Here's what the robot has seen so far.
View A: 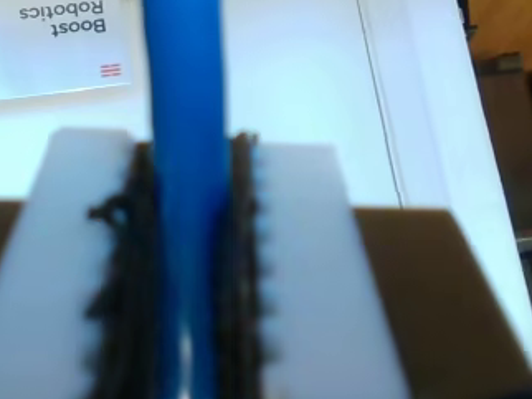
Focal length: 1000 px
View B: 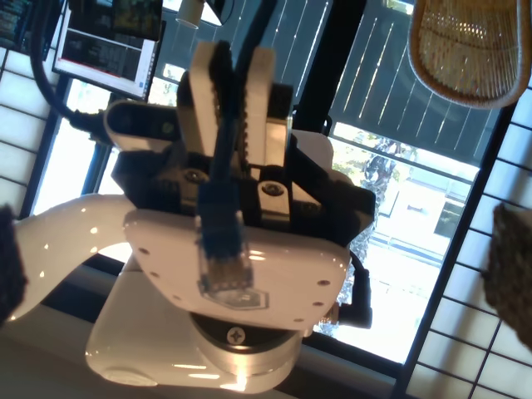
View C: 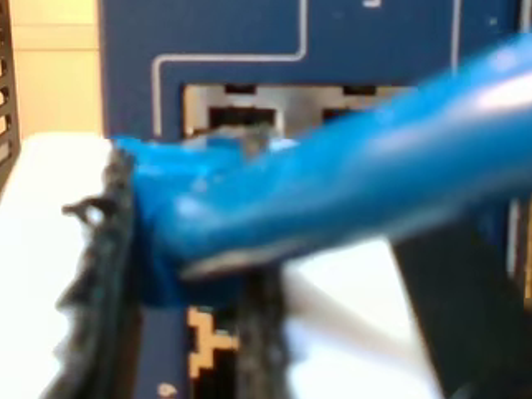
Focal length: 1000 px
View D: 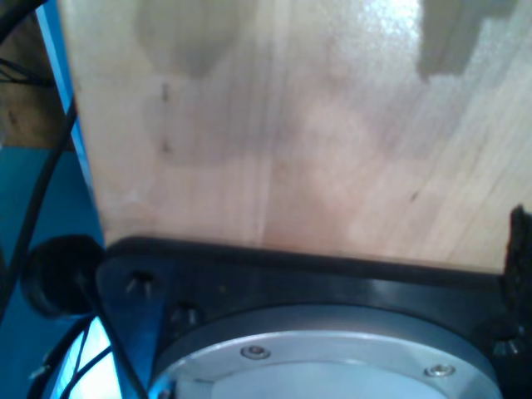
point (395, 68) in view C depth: 0.12m
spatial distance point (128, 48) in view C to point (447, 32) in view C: 0.04m
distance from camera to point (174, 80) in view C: 0.12m
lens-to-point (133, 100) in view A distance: 1.58m
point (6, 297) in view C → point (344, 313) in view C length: 0.03m
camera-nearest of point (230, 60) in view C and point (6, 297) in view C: Point (6, 297) in view C
